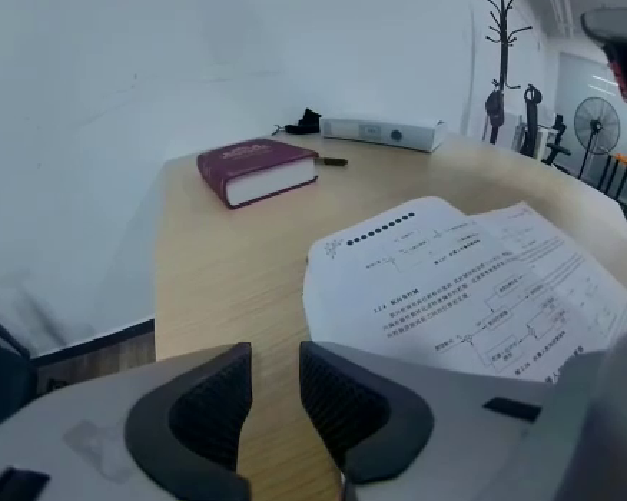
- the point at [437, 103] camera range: 113.7 cm
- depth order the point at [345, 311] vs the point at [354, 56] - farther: the point at [354, 56]
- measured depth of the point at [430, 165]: 39.7 cm
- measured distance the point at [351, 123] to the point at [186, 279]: 55.2 cm
